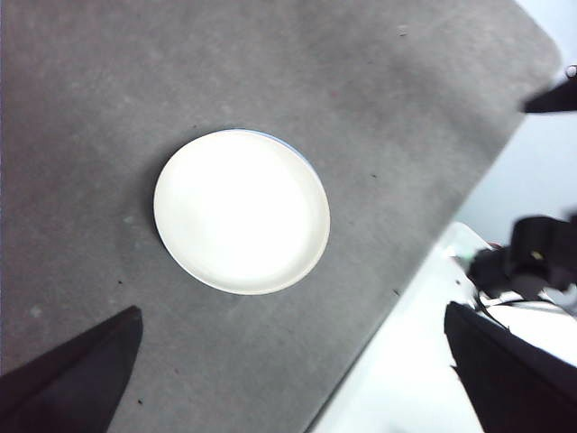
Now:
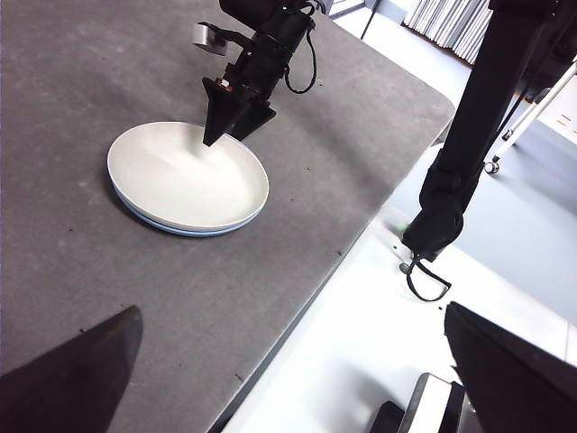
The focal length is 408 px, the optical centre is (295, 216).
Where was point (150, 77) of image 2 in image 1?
[195, 42]
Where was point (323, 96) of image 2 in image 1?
[403, 54]
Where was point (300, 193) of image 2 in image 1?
[362, 212]
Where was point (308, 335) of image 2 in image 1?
[355, 394]
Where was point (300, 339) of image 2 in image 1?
[347, 399]
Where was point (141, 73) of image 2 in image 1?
[184, 37]
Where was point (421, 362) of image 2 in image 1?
[461, 419]
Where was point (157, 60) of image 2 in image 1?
[203, 12]
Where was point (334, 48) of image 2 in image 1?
out of view
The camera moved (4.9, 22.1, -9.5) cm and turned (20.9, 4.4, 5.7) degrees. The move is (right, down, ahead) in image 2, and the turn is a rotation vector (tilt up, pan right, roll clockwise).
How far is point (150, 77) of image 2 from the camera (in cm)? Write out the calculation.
In image 1: (195, 42)
Lens distortion: small
Corrected for the turn = (195, 42) rotated by (-20.9, -4.4, -5.7) degrees = (161, 210)
Shift in y = 210 − 77 = 133 px
Pixels from centre = 210 − 216 = -6 px
Depth = (focal length × move down − pixels from centre × move ahead) ÷ shift = (408 × 22.1 − (-6) × (-9.5)) ÷ 133 = (9016.8 − 57) ÷ 133 = 8959.8 ÷ 133 = 67.4 cm
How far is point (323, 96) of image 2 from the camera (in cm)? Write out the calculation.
In image 1: (403, 54)
Lens distortion: small
Corrected for the turn = (403, 54) rotated by (-20.9, -4.4, -5.7) degrees = (355, 204)
Shift in y = 204 − 96 = 108 px
Pixels from centre = 204 − 216 = -12 px
Depth = (focal length × move down − pixels from centre × move ahead) ÷ shift = (408 × 22.1 − (-12) × (-9.5)) ÷ 108 = (9016.8 − 114) ÷ 108 = 8902.8 ÷ 108 = 82.4 cm
